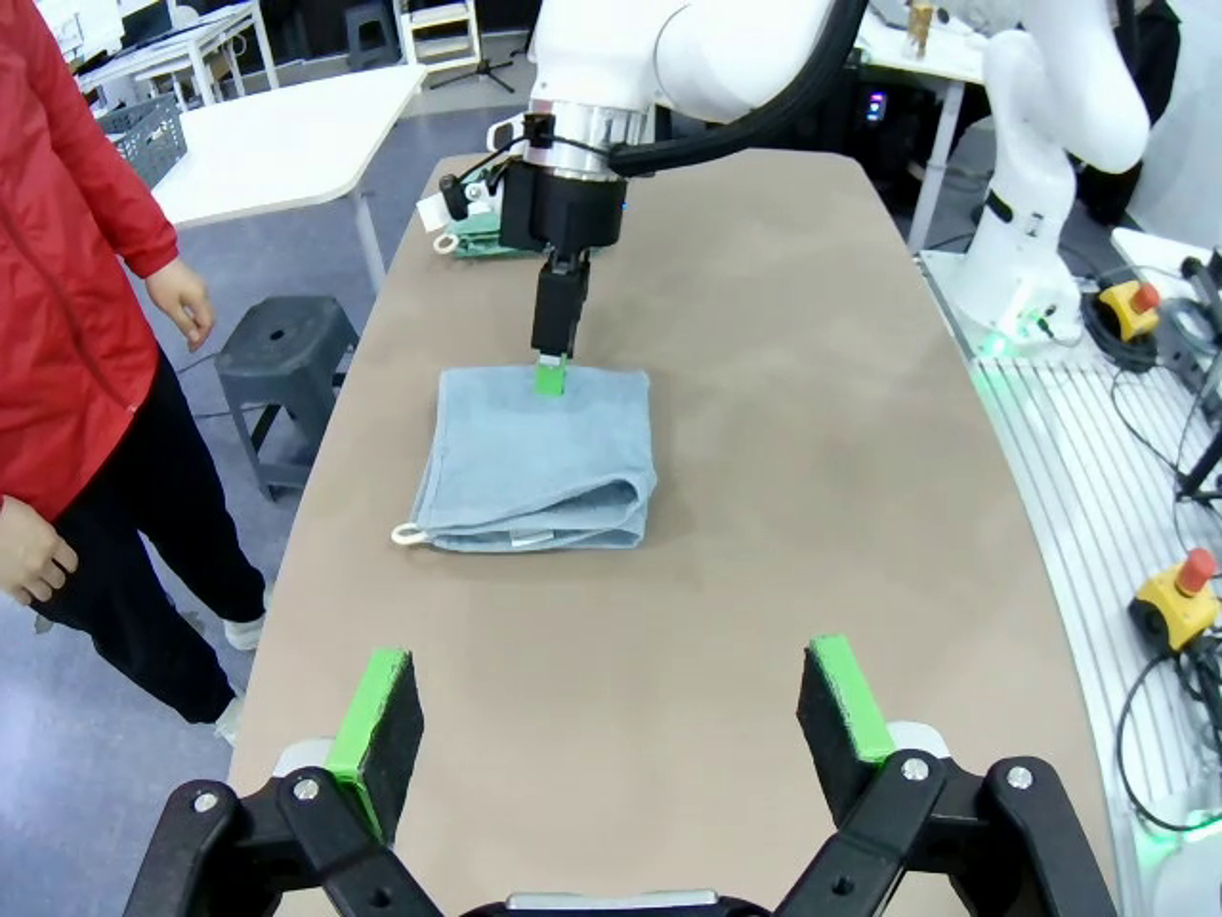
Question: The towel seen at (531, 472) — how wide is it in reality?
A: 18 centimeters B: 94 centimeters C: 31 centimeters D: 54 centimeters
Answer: A: 18 centimeters

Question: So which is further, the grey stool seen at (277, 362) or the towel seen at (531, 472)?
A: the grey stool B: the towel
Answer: A: the grey stool

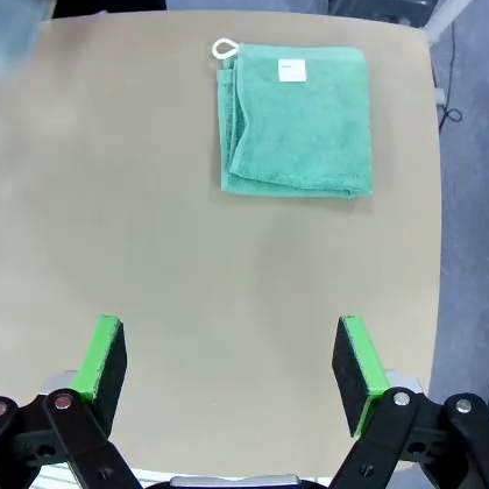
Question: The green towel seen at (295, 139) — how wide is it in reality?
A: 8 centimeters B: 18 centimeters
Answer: B: 18 centimeters

